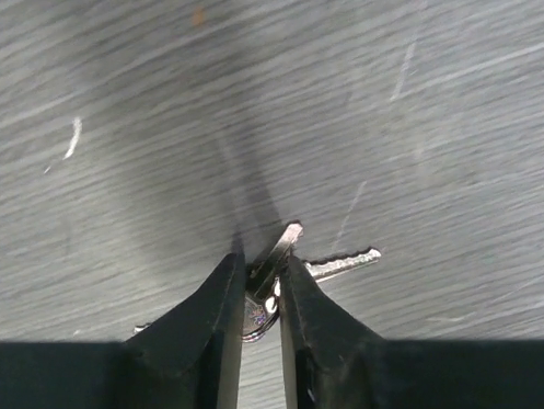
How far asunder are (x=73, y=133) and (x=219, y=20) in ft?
0.163

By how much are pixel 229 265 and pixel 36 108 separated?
6.6 cm

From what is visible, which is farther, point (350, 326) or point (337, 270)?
point (337, 270)

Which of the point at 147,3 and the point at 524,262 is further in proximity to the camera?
the point at 524,262

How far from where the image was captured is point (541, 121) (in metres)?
0.131

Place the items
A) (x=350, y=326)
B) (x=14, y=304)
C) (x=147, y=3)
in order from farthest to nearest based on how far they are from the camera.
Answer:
(x=14, y=304) → (x=147, y=3) → (x=350, y=326)

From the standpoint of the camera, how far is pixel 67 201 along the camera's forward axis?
0.138 m

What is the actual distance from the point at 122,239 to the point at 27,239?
0.094 ft

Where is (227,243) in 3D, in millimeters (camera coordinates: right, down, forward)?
(-14, 12, 147)

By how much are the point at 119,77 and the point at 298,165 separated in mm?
53

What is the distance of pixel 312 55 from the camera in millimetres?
120

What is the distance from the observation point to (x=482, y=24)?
0.118 m

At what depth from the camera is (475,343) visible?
0.034m

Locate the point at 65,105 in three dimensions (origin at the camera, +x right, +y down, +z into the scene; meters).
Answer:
(-0.054, -0.026, 0.124)

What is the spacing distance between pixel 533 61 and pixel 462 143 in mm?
27

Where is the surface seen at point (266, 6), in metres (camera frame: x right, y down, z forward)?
(-0.001, -0.048, 0.114)

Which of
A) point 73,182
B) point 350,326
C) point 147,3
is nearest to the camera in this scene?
point 350,326

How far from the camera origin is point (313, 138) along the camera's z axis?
0.131 meters

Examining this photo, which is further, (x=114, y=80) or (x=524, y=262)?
(x=524, y=262)

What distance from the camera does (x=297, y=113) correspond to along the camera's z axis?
0.128 metres

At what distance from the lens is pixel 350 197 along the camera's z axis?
14.1 centimetres

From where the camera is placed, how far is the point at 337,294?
0.519 feet
